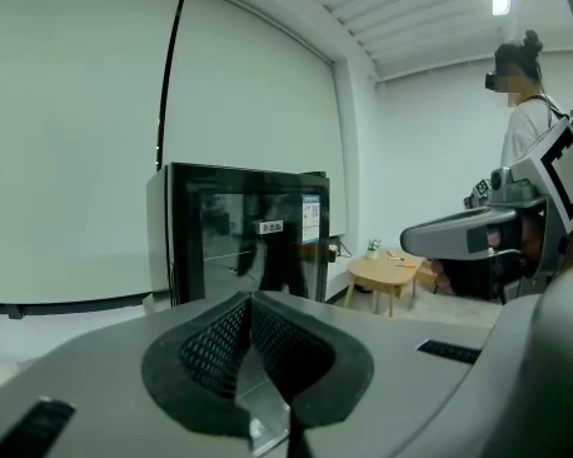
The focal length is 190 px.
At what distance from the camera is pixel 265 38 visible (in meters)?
1.051

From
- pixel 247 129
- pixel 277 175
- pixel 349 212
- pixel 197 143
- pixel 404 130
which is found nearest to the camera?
pixel 277 175

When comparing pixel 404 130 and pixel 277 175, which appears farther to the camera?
pixel 404 130

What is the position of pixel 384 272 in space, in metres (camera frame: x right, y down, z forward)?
(0.743, 0.333, 1.411)

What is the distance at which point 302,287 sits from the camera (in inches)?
17.58

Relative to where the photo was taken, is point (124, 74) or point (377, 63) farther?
point (377, 63)

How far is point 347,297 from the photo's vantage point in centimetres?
153.7

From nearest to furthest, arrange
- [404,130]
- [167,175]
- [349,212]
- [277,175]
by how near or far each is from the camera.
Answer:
[167,175], [277,175], [349,212], [404,130]

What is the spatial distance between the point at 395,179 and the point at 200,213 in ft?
9.418

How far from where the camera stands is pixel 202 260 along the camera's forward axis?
0.264 meters

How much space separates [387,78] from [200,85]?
105.65 inches

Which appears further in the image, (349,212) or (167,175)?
(349,212)

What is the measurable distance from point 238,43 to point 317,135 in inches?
39.23

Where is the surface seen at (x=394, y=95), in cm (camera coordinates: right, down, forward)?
(165.3, -181.6, 223.1)

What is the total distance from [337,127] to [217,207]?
1972mm

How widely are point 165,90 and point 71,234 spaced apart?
0.847 m

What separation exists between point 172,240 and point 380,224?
2599 millimetres

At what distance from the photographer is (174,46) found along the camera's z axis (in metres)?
0.631

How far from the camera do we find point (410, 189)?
2.426 metres

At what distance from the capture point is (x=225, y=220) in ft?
0.926

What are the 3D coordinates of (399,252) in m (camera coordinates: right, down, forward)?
(1.119, 0.246, 1.822)

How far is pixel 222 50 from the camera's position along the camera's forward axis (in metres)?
0.837

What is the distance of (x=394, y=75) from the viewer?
204.8 cm
